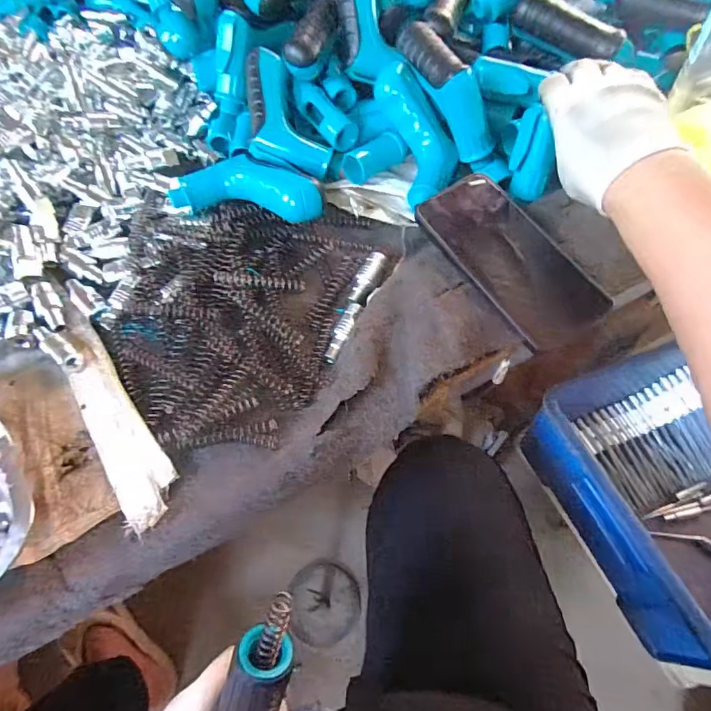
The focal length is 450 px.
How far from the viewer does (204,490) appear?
331 mm

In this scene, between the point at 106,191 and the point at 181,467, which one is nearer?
the point at 181,467

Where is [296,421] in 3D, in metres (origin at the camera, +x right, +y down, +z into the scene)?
(-0.046, 0.051, 0.347)

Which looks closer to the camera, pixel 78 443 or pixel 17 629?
pixel 17 629

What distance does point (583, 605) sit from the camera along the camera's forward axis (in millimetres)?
824

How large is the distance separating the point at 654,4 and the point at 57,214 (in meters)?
0.681

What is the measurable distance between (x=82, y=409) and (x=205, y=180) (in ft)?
0.735

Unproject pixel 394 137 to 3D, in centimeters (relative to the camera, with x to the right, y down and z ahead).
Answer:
(3.9, -21.7, 44.9)

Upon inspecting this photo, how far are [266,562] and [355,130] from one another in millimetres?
733

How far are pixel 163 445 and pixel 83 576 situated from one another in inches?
3.92

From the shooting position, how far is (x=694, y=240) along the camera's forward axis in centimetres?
26.4

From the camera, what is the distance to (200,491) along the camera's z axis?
0.330m

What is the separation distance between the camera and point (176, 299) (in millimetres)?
387

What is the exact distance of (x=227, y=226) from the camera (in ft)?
1.347

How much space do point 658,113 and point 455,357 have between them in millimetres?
204

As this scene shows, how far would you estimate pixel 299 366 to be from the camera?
1.188 ft

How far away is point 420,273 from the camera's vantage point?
367 mm

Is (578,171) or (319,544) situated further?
(319,544)

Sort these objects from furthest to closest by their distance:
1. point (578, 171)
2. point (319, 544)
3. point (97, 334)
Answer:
point (319, 544), point (97, 334), point (578, 171)

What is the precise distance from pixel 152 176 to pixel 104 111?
4.44 inches

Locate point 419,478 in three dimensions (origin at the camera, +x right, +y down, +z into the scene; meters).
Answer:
(0.070, 0.136, 0.500)

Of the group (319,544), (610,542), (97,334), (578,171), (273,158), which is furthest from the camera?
(319,544)

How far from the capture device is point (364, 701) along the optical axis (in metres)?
0.369
